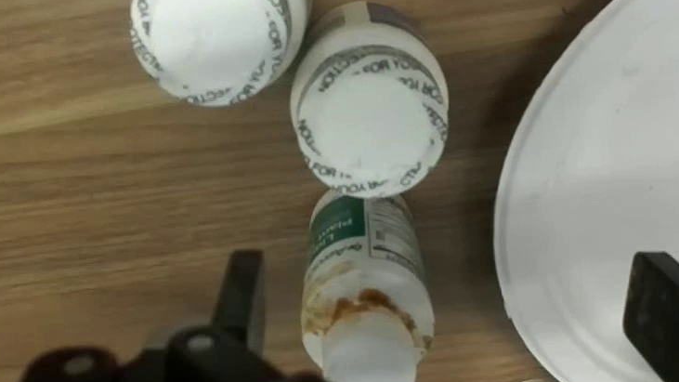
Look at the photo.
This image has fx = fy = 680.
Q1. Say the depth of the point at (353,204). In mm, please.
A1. Roughly 249 mm

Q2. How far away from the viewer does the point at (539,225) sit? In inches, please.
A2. Roughly 10.3 in

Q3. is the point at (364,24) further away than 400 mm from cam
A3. No

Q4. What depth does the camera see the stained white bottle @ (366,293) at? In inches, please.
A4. Roughly 8.0 in

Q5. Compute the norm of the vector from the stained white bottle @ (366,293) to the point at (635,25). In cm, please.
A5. Roughly 12.6 cm

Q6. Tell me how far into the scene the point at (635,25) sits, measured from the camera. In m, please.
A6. Roughly 0.227 m

